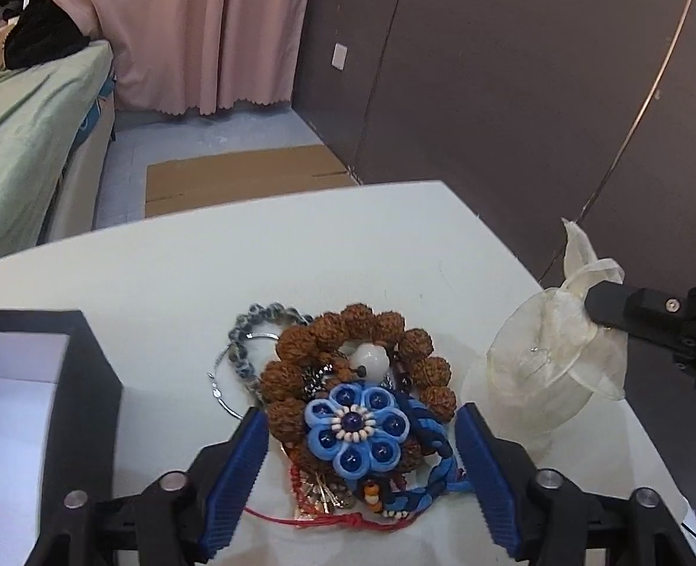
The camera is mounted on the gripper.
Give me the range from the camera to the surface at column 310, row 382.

0.153 m

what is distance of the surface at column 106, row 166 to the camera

1.091 m

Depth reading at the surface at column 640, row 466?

0.157 m

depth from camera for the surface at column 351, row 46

1.053 m

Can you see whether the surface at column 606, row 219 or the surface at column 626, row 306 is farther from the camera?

the surface at column 606, row 219

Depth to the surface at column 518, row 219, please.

0.656 m

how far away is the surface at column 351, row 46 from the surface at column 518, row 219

0.862 m

